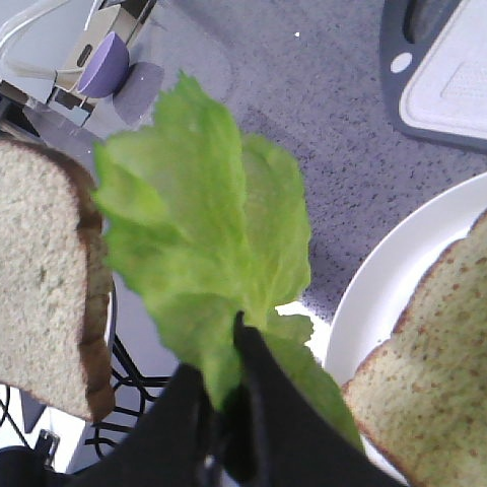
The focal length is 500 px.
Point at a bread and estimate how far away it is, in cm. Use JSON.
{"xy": [20, 222], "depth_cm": 24.8}
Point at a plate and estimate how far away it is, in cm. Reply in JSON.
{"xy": [380, 288], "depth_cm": 26.1}
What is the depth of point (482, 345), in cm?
19.2
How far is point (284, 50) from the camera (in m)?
0.491
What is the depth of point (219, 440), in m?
0.088
